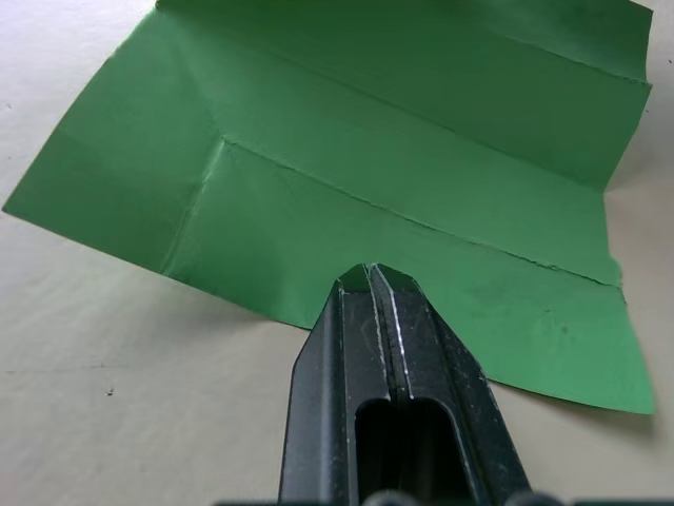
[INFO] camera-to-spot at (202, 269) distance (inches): 4
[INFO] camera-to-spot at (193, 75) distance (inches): 5
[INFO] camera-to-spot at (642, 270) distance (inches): 5
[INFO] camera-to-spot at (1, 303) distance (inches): 4
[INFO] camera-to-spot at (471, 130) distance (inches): 5
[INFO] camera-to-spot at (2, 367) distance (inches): 3
